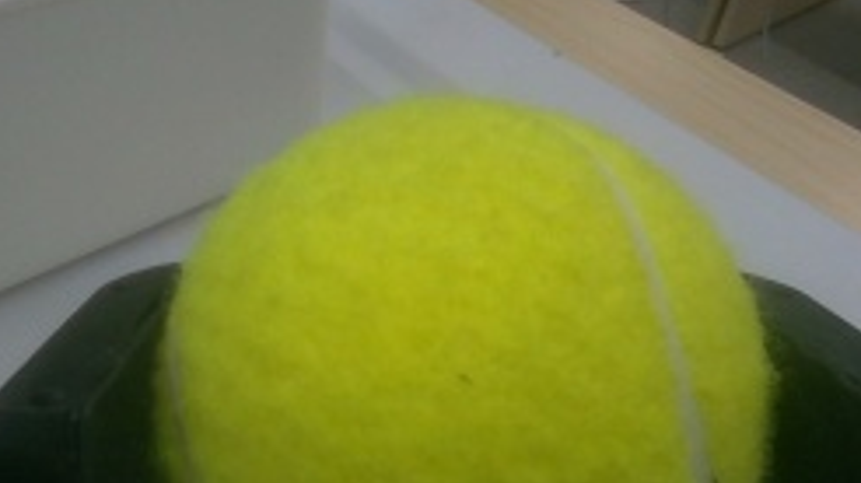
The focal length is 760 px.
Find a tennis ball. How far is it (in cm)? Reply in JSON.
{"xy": [463, 372], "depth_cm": 5.4}
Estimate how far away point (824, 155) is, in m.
0.34
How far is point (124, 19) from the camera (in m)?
0.20
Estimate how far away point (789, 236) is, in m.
0.27
